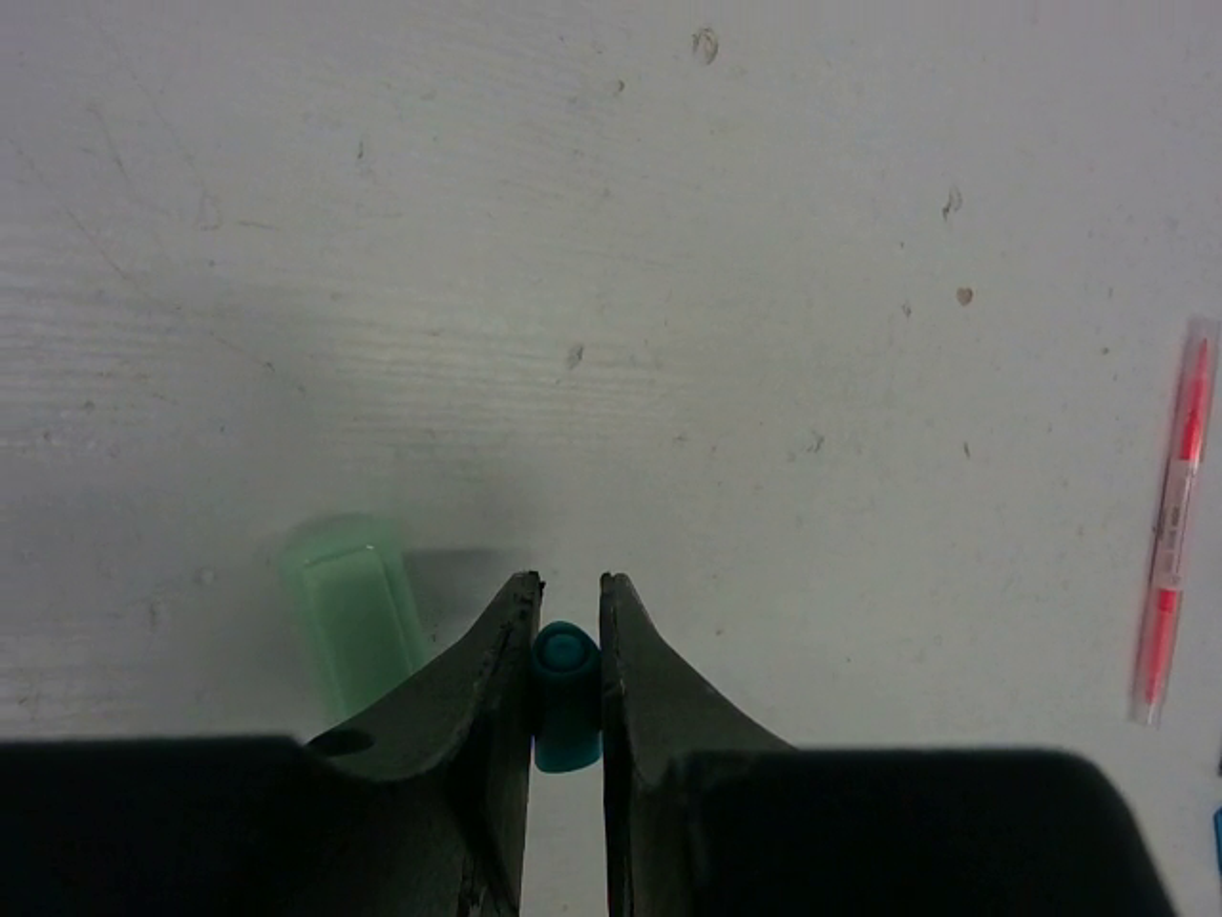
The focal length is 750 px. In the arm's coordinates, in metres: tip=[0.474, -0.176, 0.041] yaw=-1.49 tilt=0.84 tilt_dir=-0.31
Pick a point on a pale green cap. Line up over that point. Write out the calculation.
Pale green cap: at (354, 618)
Spot straight below the gripper: (536, 558)
Error right in the picture ~ -0.043 m
Error up in the picture ~ -0.006 m
Picture right, in the arm's axes = (cos(yaw), sin(yaw)) = (cos(-1.49), sin(-1.49)) = (0.081, -0.997)
Picture up, in the arm's axes = (-sin(yaw), cos(yaw)) = (0.997, 0.081)
Move = error right * picture right + error up * picture up = -0.043 * (0.081, -0.997) + (-0.006) * (0.997, 0.081) = (-0.009, 0.042) m
Goal = tip + move = (0.474, -0.176) + (-0.009, 0.042) = (0.465, -0.134) m
Length of the move = sqrt((-0.009)**2 + 0.042**2) = 0.043 m
Lined up before moving (within 0.02 m)? 0.043 >= 0.02, so no
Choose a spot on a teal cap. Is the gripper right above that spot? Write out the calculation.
Teal cap: at (564, 675)
Spot straight below the gripper: (536, 558)
Error right in the picture ~ -0.012 m, after correcting for the viewing angle (in raw pixels, the point is right of the landing spot)
Error up in the picture ~ -0.009 m
Picture right, in the arm's axes = (cos(yaw), sin(yaw)) = (cos(-1.49), sin(-1.49)) = (0.081, -0.997)
Picture up, in the arm's axes = (-sin(yaw), cos(yaw)) = (0.997, 0.081)
Move = error right * picture right + error up * picture up = -0.012 * (0.081, -0.997) + (-0.009) * (0.997, 0.081) = (-0.010, 0.011) m
Goal = tip + move = (0.474, -0.176) + (-0.010, 0.011) = (0.464, -0.165) m
Length of the move = sqrt((-0.010)**2 + 0.011**2) = 0.015 m
Lined up (within 0.02 m)? 0.015 < 0.02, so yes
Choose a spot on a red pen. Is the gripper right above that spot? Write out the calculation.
Red pen: at (1171, 516)
Spot straight below the gripper: (536, 558)
Error right in the picture ~ 0.245 m
Error up in the picture ~ -0.005 m, after correcting for the viewing angle (in raw pixels, the point is above the landing spot)
Picture right, in the arm's axes = (cos(yaw), sin(yaw)) = (cos(-1.49), sin(-1.49)) = (0.081, -0.997)
Picture up, in the arm's axes = (-sin(yaw), cos(yaw)) = (0.997, 0.081)
Move = error right * picture right + error up * picture up = 0.245 * (0.081, -0.997) + (-0.005) * (0.997, 0.081) = (0.015, -0.245) m
Goal = tip + move = (0.474, -0.176) + (0.015, -0.245) = (0.489, -0.421) m
Length of the move = sqrt(0.015**2 + (-0.245)**2) = 0.245 m
Lined up (within 0.02 m)? 0.245 >= 0.02, so no
